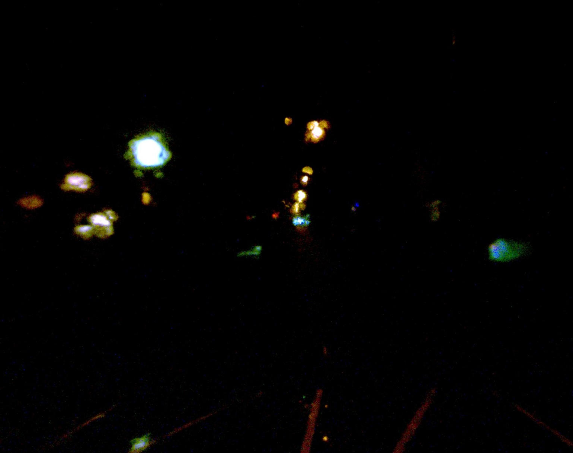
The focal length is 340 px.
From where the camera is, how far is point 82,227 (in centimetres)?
815

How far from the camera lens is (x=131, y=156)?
10777 mm

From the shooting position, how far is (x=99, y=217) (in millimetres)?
10023

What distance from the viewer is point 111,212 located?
10.2 m

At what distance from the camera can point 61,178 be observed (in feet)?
31.2

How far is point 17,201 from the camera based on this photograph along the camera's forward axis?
30.5 feet

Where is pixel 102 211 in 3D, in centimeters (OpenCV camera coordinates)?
(-526, -44, 1006)

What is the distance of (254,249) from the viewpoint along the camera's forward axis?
1343 centimetres

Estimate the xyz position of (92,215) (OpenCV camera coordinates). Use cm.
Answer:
(-543, -32, 992)

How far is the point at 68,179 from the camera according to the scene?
371 inches

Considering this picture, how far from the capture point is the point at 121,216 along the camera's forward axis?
10576 millimetres

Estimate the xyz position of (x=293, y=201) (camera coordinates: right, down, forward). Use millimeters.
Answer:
(573, -4273, 58059)
